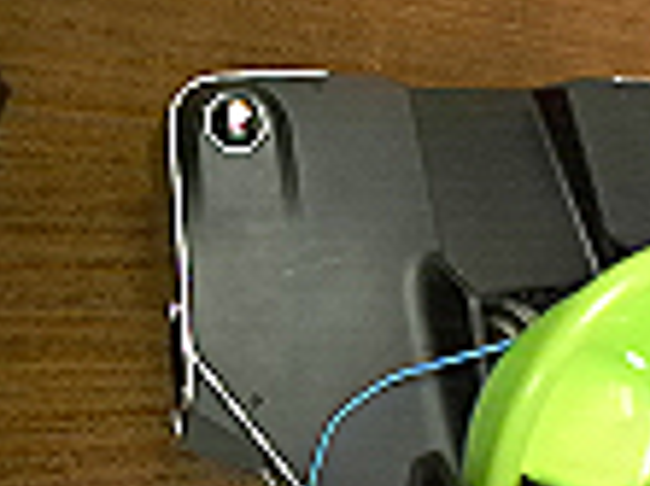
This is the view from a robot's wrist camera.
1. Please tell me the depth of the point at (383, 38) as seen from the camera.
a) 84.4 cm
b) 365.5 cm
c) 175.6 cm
a) 84.4 cm
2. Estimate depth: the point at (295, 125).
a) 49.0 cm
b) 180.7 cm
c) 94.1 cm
a) 49.0 cm
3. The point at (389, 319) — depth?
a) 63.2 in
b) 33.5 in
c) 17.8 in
c) 17.8 in
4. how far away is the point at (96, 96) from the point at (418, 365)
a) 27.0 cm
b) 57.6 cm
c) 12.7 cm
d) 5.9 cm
b) 57.6 cm
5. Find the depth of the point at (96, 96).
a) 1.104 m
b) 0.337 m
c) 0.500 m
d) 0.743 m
d) 0.743 m
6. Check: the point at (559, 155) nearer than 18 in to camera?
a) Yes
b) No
b) No
